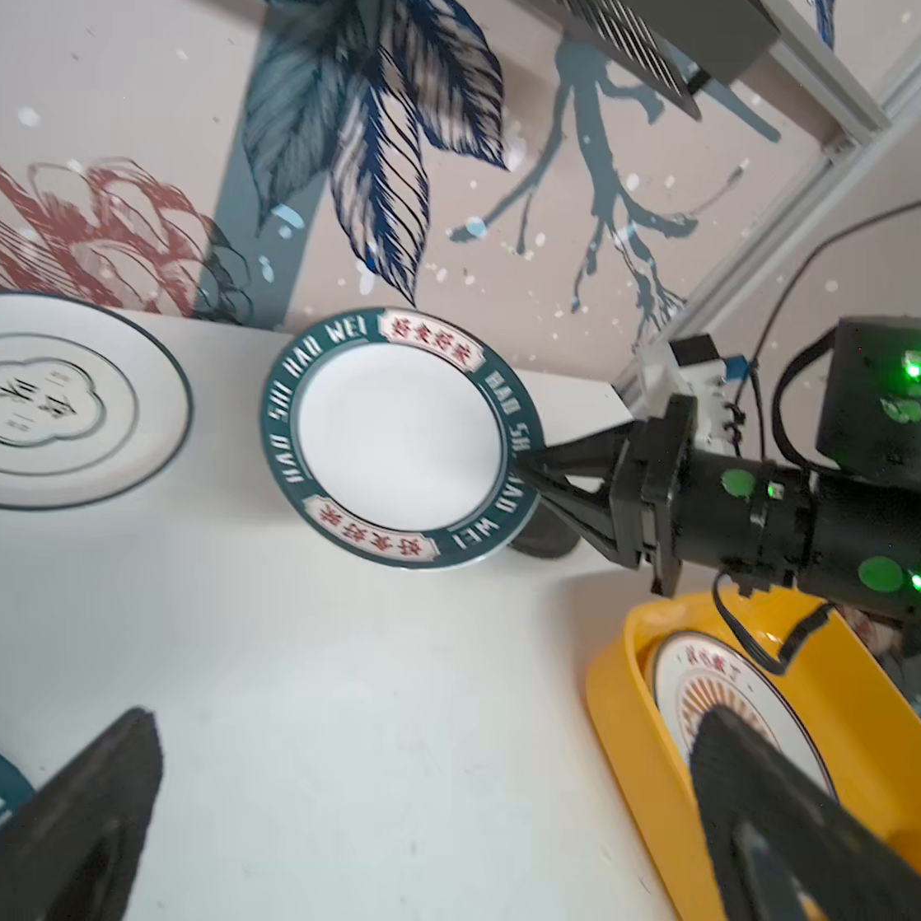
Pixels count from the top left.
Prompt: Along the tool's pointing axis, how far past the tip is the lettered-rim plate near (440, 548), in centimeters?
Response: Approximately 18.8 centimeters.

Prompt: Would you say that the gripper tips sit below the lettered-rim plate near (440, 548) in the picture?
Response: Yes.

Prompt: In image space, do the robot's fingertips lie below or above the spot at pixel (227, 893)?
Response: In the frame, the robot's fingertips are above the spot at pixel (227, 893).

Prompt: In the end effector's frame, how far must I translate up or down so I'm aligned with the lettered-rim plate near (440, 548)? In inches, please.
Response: Move the gripper 4.6 inches down.

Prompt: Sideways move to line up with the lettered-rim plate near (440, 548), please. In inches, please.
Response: Probably 0.5 inches right.

